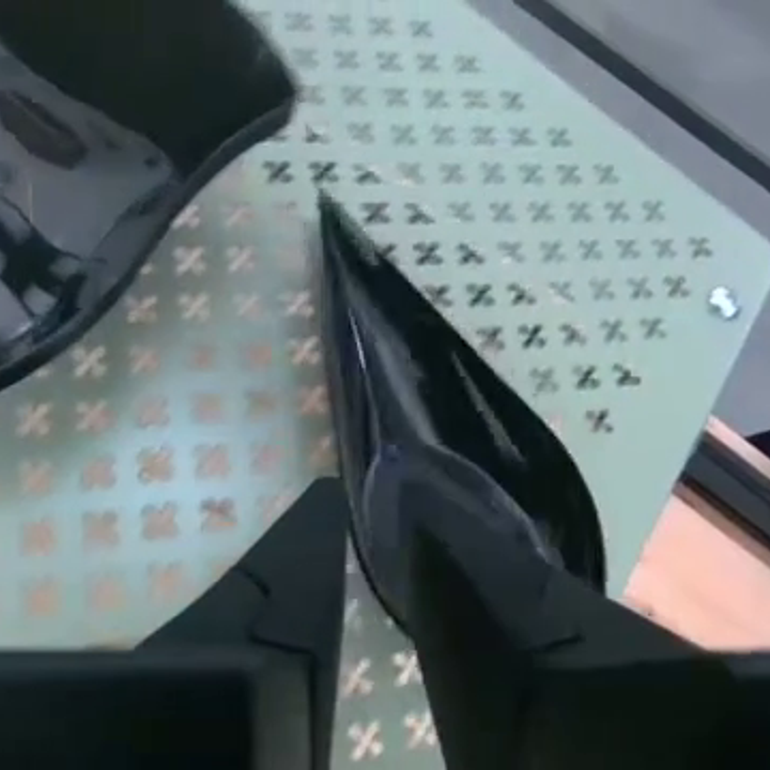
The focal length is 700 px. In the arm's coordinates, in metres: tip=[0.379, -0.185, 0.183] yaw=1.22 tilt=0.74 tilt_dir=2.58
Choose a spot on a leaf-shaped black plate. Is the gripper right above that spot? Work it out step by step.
Leaf-shaped black plate: pixel (445, 418)
Spot straight below the gripper: (359, 524)
Gap right in the picture ≈ 0.017 m
Gap up in the picture ≈ 0.019 m
Picture right, in the arm's axes = (cos(yaw), sin(yaw)) = (cos(1.22), sin(1.22)) = (0.344, 0.939)
Picture up, in the arm's axes = (-sin(yaw), cos(yaw)) = (-0.939, 0.344)
Move = gap right × picture right + gap up × picture up = 0.017 × (0.344, 0.939) + 0.019 × (-0.939, 0.344) = (-0.012, 0.022) m
New position = tip + move = (0.379, -0.185) + (-0.012, 0.022) = (0.367, -0.163) m
Distance to move = √((-0.012)² + 0.022²) = 0.025 m
Lined up (within 0.02 m)? 0.025 ≥ 0.02, so no
